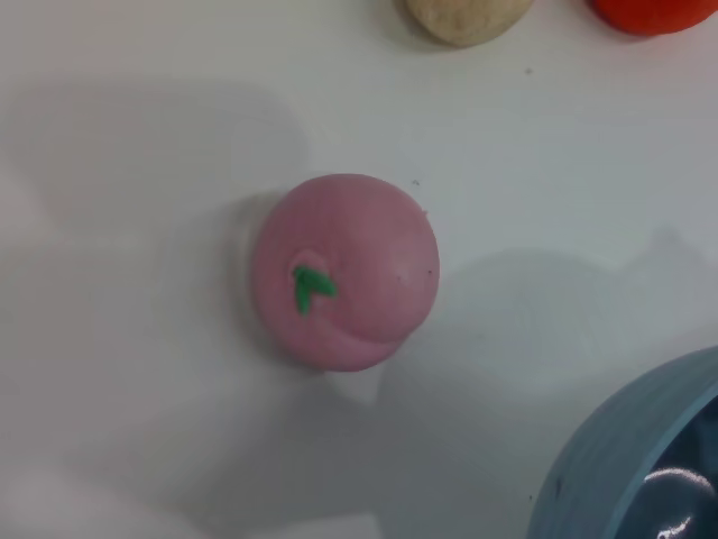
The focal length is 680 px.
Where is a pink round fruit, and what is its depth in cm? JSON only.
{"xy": [342, 271], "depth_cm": 20.6}
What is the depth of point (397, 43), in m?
0.28
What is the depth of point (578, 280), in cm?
28.2
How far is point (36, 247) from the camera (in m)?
0.23
